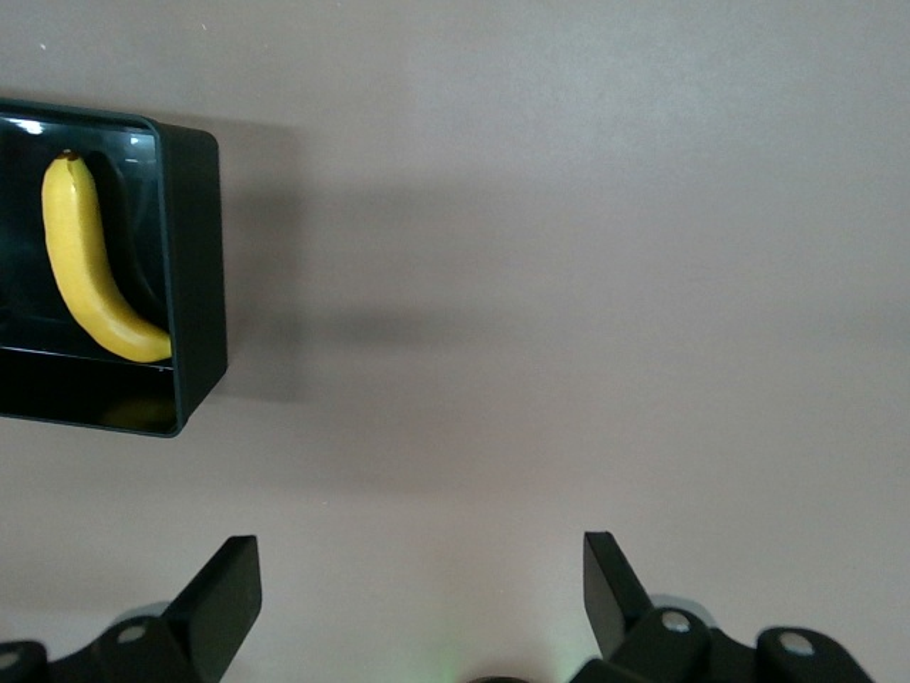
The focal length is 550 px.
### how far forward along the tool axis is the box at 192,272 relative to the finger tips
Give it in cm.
27.9

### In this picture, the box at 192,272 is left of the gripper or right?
left

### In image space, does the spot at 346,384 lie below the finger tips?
no

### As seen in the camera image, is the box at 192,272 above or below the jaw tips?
above

